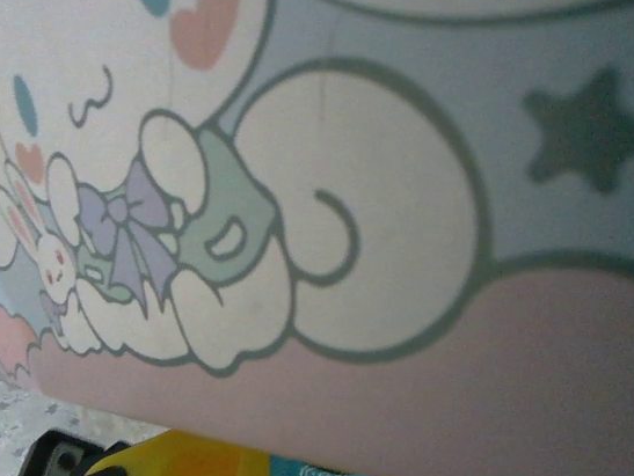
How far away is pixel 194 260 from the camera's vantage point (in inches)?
2.47

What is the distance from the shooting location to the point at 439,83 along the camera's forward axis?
0.042 metres

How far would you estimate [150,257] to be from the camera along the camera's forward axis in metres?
0.068

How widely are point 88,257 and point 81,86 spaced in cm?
2.8

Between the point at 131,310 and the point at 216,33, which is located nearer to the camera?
the point at 216,33

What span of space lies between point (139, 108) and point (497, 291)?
0.166 ft

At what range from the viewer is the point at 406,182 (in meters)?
0.046

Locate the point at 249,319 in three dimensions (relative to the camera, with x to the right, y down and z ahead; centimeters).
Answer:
(-0.9, 1.1, 6.0)

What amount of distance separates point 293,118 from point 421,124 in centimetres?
1.4

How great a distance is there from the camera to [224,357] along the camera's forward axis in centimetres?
6.4

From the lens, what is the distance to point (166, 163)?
0.201ft

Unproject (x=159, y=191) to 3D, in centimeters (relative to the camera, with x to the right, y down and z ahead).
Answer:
(-2.2, -0.7, 6.3)

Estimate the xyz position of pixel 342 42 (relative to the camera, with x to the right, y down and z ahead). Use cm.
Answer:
(0.3, -2.0, 4.6)

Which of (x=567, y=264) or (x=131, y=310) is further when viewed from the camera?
(x=131, y=310)

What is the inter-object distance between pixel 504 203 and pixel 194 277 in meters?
0.042

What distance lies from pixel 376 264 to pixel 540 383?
2.0 centimetres

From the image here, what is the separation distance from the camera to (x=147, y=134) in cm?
6.2

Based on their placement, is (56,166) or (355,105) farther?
(56,166)

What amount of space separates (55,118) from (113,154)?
15 millimetres

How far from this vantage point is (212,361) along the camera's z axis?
6.6 cm

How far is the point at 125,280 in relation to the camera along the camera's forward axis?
72 millimetres
